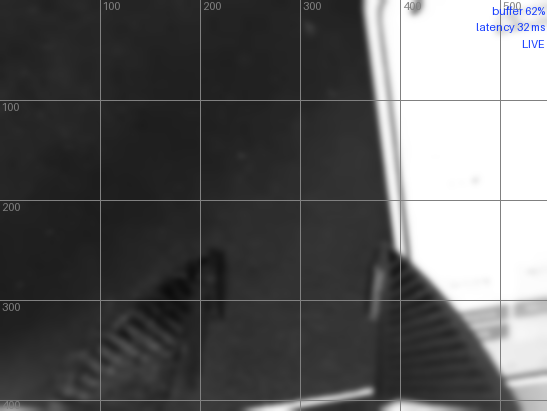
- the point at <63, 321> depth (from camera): 8.0 inches.
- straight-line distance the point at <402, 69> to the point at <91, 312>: 5.9 inches.
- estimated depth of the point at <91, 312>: 7.9 inches.
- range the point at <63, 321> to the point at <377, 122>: 5.8 inches.
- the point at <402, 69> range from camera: 6.0 inches.
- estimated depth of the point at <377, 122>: 6.4 inches.
